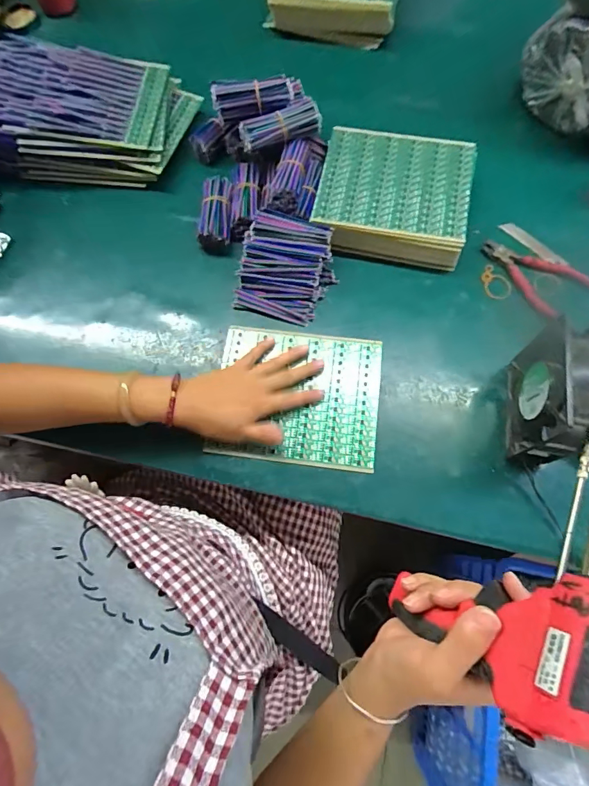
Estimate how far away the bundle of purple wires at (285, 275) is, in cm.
53.6
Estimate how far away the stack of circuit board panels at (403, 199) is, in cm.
57.0
